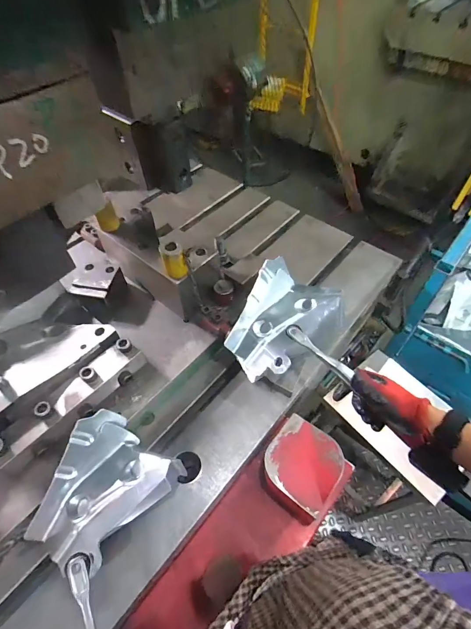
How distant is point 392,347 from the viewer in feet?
3.187

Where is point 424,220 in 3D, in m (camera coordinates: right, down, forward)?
(1.347, -0.656, 2.342)

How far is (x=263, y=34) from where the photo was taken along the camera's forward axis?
6.895 ft

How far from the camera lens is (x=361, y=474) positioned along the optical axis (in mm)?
1183

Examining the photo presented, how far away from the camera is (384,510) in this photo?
105.2 cm

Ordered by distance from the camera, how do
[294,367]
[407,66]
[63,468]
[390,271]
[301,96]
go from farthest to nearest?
[301,96]
[407,66]
[390,271]
[294,367]
[63,468]

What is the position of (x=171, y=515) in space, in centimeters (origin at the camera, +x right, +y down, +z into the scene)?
(-9.6, 30.5, 47.9)

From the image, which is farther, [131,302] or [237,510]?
[131,302]

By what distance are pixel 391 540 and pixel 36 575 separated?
1102 millimetres

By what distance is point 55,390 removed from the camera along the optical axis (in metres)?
0.519

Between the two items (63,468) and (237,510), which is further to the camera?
(237,510)

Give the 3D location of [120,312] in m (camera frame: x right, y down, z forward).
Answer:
(-0.227, -0.001, 0.661)

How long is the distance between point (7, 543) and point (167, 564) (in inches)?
8.81

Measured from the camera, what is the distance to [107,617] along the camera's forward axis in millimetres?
401

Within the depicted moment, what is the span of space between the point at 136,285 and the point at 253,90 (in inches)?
39.40

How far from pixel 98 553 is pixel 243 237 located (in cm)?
69.6

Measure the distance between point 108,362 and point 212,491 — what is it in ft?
0.895

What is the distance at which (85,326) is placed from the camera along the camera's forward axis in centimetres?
59.3

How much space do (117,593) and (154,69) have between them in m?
0.636

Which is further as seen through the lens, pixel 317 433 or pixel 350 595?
pixel 317 433

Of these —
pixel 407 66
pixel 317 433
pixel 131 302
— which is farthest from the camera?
pixel 407 66

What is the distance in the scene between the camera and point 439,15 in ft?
5.664

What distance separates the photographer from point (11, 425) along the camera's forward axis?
0.482 metres
